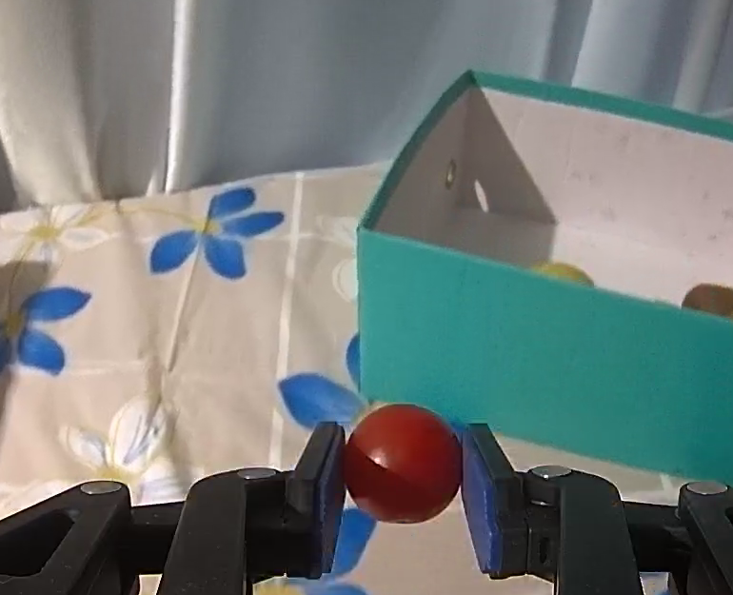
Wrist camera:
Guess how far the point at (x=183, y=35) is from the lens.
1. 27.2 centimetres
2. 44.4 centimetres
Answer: 2
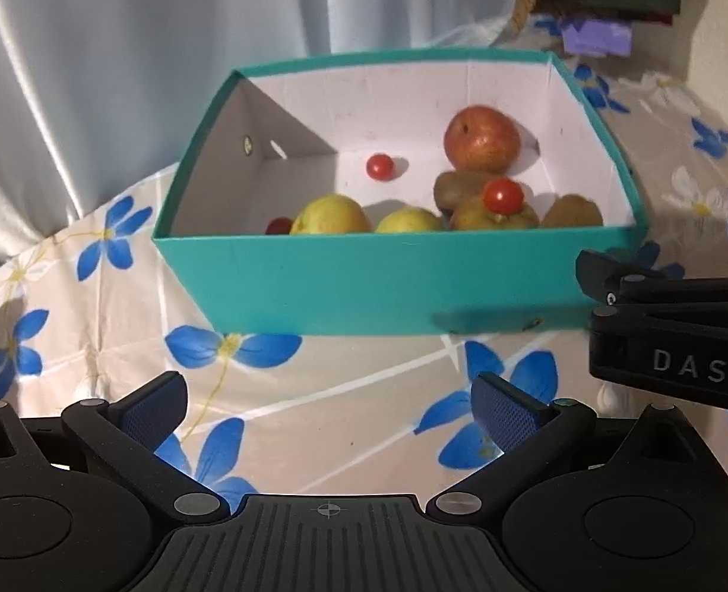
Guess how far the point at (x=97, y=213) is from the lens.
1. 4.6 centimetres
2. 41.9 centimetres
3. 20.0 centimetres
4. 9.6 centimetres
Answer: 2
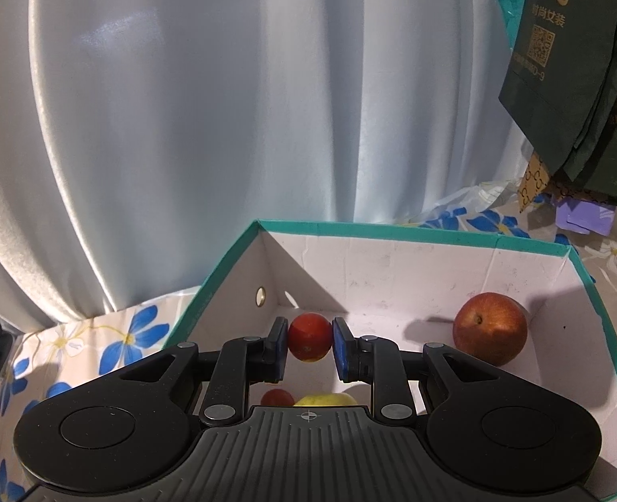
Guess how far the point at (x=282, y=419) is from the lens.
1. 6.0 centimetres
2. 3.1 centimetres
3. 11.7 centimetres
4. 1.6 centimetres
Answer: 1
